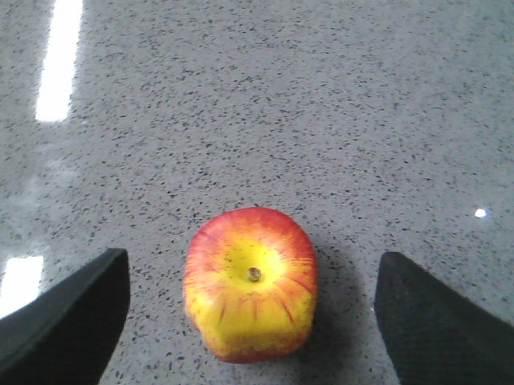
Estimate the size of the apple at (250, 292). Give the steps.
Physical size ≈ 7.0 cm
Endpoints: (250, 208), (250, 362)
Size in the image = 362 - 208 = 154 px
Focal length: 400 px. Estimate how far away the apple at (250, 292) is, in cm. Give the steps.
Depth = focal length * physical size / size in the image = 400 * 7.0 / 154 = 18.2 cm
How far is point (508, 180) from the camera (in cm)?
27.6
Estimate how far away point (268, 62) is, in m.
0.32
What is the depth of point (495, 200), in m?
0.27
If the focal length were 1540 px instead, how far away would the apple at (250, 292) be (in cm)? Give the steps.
Depth = focal length * physical size / size in the image = 1540 * 7.0 / 154 = 70.0 cm
